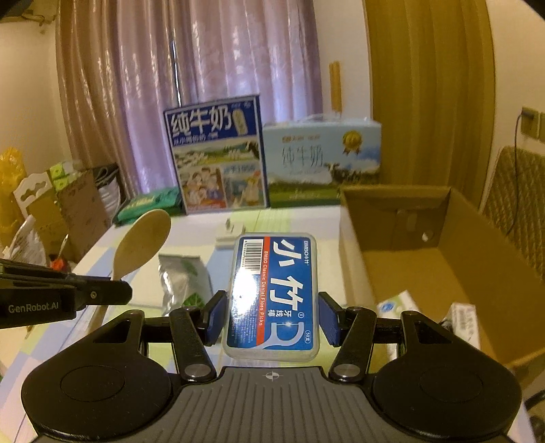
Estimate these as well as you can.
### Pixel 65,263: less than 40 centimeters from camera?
No

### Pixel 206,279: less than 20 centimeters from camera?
No

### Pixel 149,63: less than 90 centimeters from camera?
No

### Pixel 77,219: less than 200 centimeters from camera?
Yes

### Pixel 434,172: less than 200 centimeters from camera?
Yes

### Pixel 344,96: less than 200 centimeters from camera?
Yes

